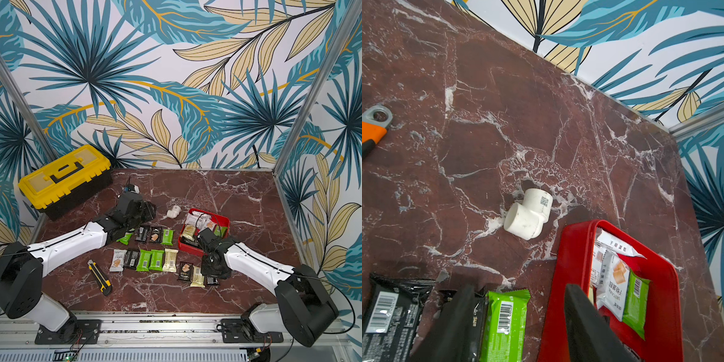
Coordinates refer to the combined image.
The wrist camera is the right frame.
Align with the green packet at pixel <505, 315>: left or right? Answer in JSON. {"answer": "left"}
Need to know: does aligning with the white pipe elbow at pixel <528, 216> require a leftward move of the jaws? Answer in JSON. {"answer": false}
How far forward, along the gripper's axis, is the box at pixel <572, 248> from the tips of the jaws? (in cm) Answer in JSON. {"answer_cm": 13.7}
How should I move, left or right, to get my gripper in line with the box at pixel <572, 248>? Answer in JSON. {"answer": "right"}
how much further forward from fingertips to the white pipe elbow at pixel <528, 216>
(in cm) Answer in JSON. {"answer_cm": 13.3}
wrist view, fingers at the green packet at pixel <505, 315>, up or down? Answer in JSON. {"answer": "down"}
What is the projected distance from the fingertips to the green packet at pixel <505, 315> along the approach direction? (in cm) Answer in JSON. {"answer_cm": 6.9}
